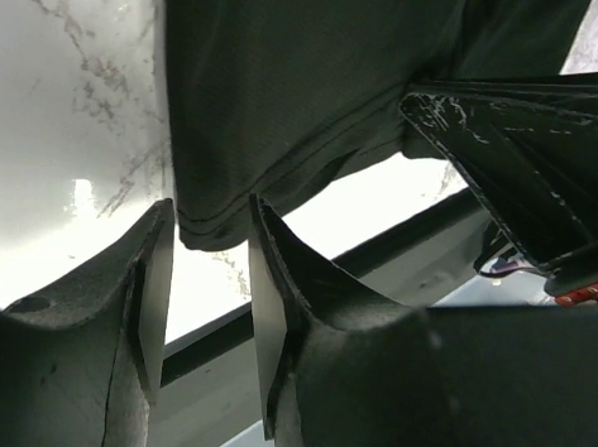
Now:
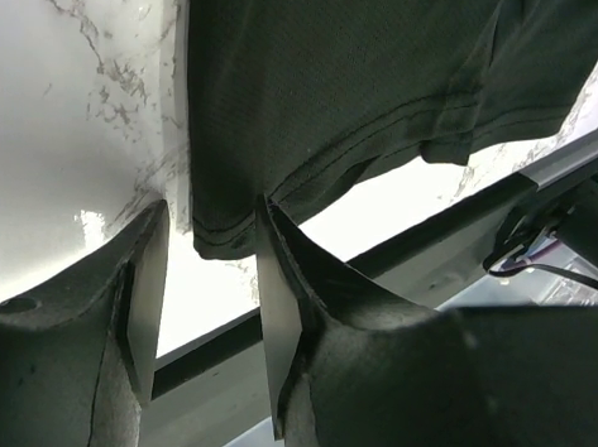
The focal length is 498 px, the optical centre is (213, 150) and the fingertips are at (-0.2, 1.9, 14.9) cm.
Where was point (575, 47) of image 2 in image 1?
[545, 44]
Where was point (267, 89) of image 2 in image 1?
[242, 84]
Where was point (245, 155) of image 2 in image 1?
[225, 149]
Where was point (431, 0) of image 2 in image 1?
[397, 1]
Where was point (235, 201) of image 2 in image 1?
[217, 192]
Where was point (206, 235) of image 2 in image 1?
[189, 226]
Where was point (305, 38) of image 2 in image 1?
[276, 36]
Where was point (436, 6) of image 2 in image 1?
[402, 7]
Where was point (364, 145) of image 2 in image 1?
[341, 140]
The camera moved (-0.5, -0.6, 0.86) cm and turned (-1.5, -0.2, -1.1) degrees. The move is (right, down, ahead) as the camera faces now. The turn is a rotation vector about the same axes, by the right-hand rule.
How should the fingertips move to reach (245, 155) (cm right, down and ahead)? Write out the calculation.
Match in image 1: (225, 149)
Lens distortion: small
Corrected for the turn = (225, 149) rotated by (1.5, 0.2, 1.1) degrees = (227, 136)
Parallax in y = 136 - 155 = -19 px
Pixels from centre = 136 - 150 = -14 px
Depth = (focal length · move down - pixels from centre · move ahead) / parallax = (498 · (-0.6) - (-14) · 0.86) / (-19) = (-298.8 - (-12.04)) / (-19) = -286.76 / (-19) = 15.1 cm
Right of the camera = (x - centre x) · depth / focal length = (245 - 213) · 15.1 / 498 = 1.0 cm
Down from the camera = (y - centre y) · depth / focal length = (155 - 150) · 15.1 / 498 = 0.2 cm
From the fingertips = (right, down, depth) - fingertips = (1.0, 0.2, 15.1) - (-0.2, 1.9, 14.9) = (1.2, -1.7, 0.2) cm
Between the fingers? maybe
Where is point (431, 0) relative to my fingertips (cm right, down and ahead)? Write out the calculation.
Match in image 1: (397, 1)
Lens distortion: small
Corrected for the turn = (397, 1) rotated by (1.5, 0.2, 1.1) degrees = (403, -10)
Parallax in x = 403 - 431 = -28 px
Pixels from centre = 403 - 213 = 190 px
Depth = (focal length · move right - pixels from centre · move ahead) / parallax = (498 · (-0.5) - 190 · 0.86) / (-28) = (-249 - 163.4) / (-28) = -412.4 / (-28) = 14.7 cm
Right of the camera = (x - centre x) · depth / focal length = (431 - 213) · 14.7 / 498 = 6.4 cm
Down from the camera = (y - centre y) · depth / focal length = (0 - 150) · 14.7 / 498 = -4.4 cm
From the fingertips = (right, down, depth) - fingertips = (6.4, -4.4, 14.7) - (-0.2, 1.9, 14.9) = (6.6, -6.3, -0.2) cm
Between the fingers? no
